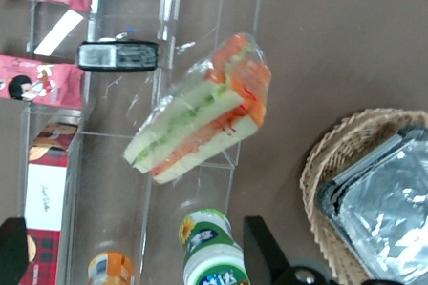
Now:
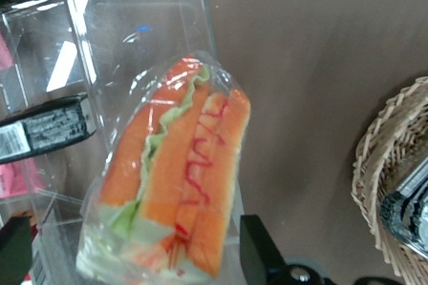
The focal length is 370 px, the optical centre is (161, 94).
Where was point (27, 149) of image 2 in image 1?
[113, 64]
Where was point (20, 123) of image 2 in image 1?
[115, 46]
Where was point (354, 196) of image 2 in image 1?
[301, 182]
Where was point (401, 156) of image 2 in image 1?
[340, 163]
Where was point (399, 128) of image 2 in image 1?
[346, 135]
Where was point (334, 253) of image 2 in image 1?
[273, 225]
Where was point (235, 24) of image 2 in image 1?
[254, 33]
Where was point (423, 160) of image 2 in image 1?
[355, 163]
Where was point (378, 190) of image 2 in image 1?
[318, 183]
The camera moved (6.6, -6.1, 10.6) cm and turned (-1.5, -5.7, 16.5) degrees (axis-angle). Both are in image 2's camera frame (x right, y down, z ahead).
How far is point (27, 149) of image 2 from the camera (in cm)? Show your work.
Match in image 1: (113, 64)
Lens distortion: small
Corrected for the turn = (113, 64) rotated by (1.5, 5.7, -16.5) degrees = (142, 64)
Disparity in x = 142 - 27 = 115 px
Pixels from centre = 142 - 161 = -19 px
Depth = (focal length * move right - pixels from centre * move ahead) / disparity = (370 * 6.6 - (-19) * 10.6) / 115 = (2442 - (-201.4)) / 115 = 2643.4 / 115 = 23.0 cm
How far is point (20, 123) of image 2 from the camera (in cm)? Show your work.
Match in image 1: (115, 46)
Lens distortion: small
Corrected for the turn = (115, 46) rotated by (1.5, 5.7, -16.5) degrees = (138, 46)
Disparity in x = 138 - 20 = 118 px
Pixels from centre = 138 - 161 = -23 px
Depth = (focal length * move right - pixels from centre * move ahead) / disparity = (370 * 6.6 - (-23) * 10.6) / 118 = (2442 - (-243.8)) / 118 = 2685.8 / 118 = 22.8 cm
